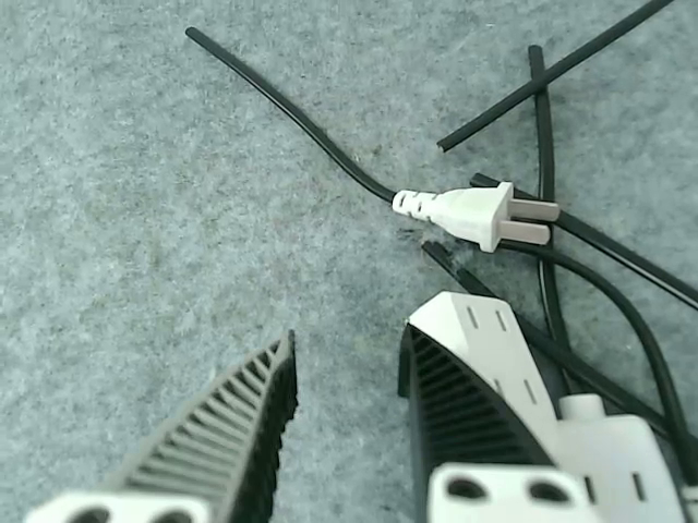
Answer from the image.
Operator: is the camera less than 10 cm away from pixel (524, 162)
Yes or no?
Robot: no
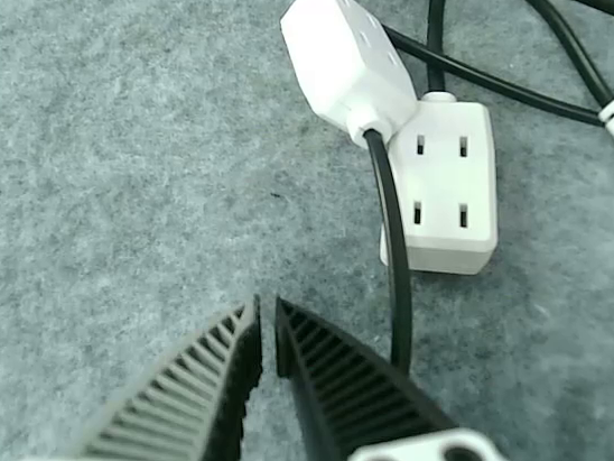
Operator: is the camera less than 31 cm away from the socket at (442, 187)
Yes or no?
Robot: yes
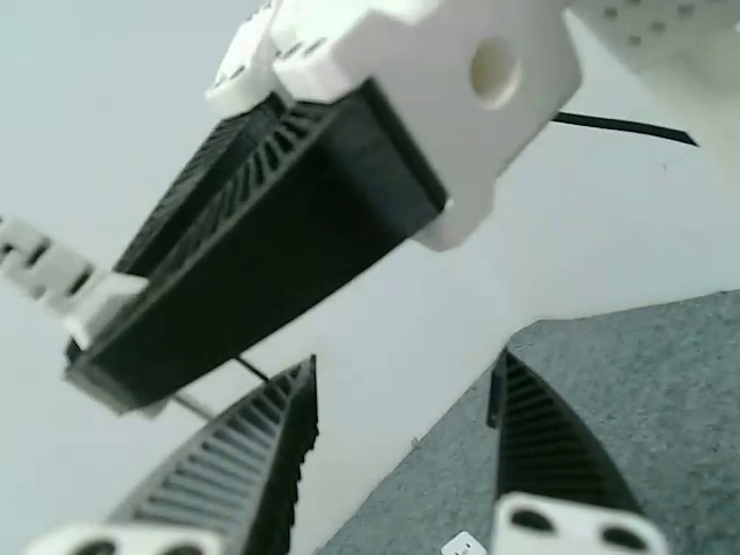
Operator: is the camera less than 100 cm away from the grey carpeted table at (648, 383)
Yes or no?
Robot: yes
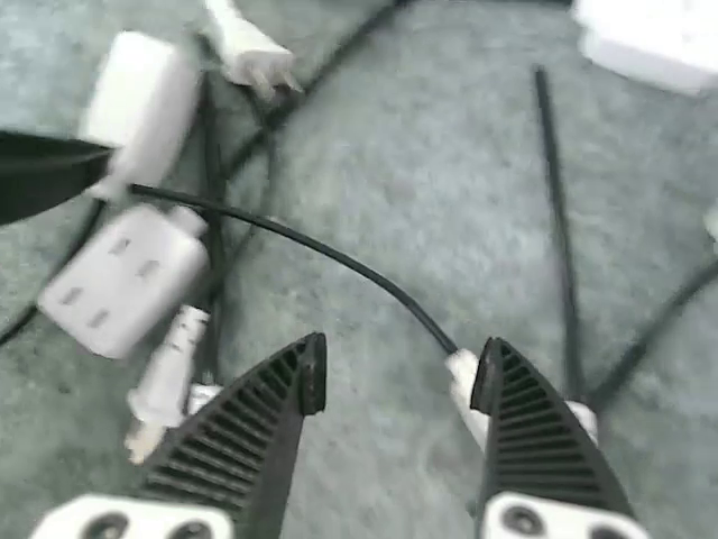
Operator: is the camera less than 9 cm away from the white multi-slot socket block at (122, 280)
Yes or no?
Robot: no
